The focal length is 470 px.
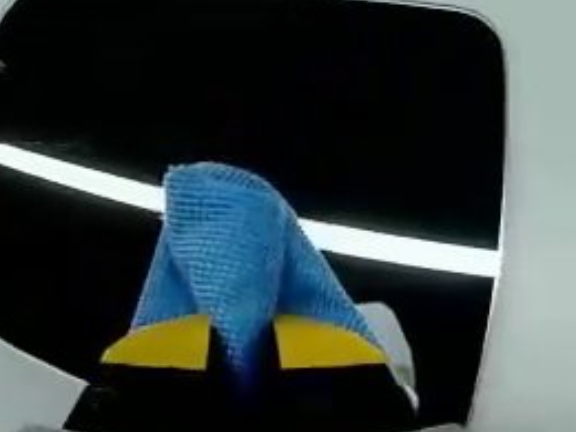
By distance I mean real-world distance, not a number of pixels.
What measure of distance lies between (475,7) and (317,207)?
4.24 inches

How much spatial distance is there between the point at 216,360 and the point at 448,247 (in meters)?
0.08

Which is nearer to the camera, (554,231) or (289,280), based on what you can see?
(289,280)

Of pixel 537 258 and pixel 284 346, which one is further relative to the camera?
pixel 537 258

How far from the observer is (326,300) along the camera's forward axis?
116 millimetres

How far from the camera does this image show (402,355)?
0.13m

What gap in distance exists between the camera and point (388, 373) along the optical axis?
87 millimetres

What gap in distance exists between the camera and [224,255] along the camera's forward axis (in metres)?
0.11

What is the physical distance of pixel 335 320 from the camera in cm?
11.5

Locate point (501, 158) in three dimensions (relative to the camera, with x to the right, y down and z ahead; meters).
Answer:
(0.072, -0.016, 0.144)

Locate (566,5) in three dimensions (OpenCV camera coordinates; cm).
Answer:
(12.8, -8.2, 16.5)

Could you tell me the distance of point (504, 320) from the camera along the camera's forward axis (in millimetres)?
138

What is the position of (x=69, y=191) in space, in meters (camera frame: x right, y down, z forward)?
(-0.080, -0.007, 0.160)

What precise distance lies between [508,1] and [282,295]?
0.15 meters

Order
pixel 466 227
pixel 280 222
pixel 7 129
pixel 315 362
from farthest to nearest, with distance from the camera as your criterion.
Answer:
pixel 7 129, pixel 466 227, pixel 280 222, pixel 315 362

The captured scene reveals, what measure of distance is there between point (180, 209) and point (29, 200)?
8.7 centimetres

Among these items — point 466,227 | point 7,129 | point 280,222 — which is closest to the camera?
point 280,222

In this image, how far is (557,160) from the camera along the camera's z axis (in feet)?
0.49

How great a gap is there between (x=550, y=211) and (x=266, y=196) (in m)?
0.10

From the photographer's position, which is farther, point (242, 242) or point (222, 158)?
point (222, 158)

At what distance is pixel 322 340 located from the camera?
99mm

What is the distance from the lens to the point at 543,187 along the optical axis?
148 mm

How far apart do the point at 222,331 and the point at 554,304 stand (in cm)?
11.1
